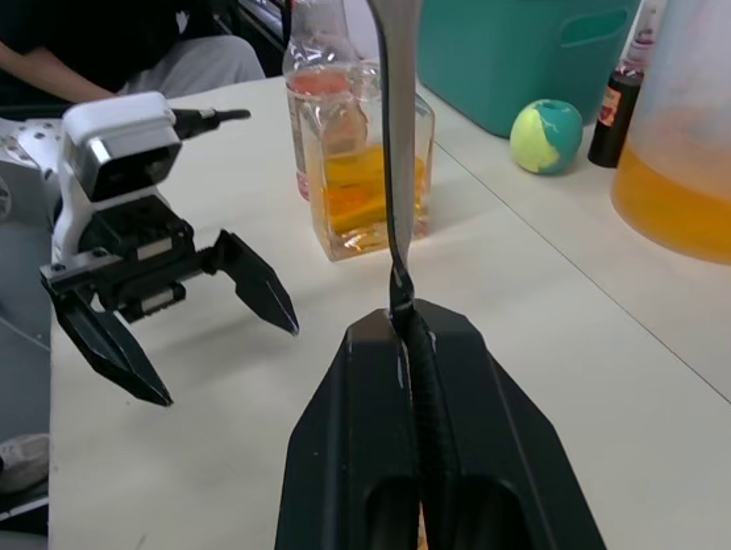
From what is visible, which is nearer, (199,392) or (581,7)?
(199,392)

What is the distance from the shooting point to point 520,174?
19.87 inches

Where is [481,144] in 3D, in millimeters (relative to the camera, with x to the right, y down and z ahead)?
(120, -136, 548)

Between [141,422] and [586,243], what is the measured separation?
0.359 meters

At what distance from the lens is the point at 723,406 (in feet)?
1.023

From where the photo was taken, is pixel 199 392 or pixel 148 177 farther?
pixel 199 392

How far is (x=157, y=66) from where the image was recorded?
112.2 centimetres

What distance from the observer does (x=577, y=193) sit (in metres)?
0.483

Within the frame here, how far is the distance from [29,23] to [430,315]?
1117mm

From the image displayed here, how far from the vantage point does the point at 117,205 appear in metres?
0.245

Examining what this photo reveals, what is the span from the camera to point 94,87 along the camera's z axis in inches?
40.35

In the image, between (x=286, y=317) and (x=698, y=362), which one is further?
(x=698, y=362)

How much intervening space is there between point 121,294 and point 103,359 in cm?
5.0

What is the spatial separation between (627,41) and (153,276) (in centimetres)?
50.5

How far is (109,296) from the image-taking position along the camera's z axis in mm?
249

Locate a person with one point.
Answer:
(99, 24)

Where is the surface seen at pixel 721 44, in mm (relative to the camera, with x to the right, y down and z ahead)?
(228, -148, 341)

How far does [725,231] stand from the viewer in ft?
1.302
